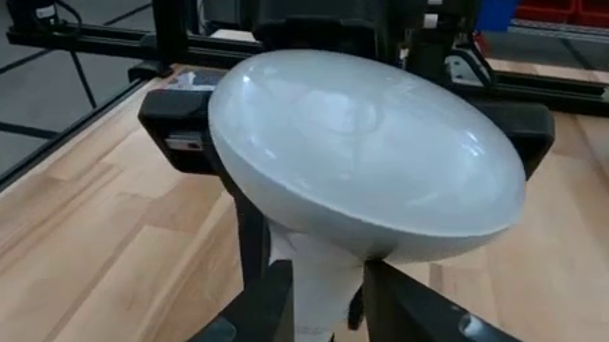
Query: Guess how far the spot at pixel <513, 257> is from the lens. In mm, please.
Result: 333 millimetres
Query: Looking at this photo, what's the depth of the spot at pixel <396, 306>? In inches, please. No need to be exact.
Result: 3 inches
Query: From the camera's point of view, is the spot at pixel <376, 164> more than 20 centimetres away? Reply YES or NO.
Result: NO
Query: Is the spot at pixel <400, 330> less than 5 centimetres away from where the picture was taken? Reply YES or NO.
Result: NO
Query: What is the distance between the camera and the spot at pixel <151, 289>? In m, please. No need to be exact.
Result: 0.28 metres
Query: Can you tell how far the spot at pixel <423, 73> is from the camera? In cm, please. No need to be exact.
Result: 57 centimetres
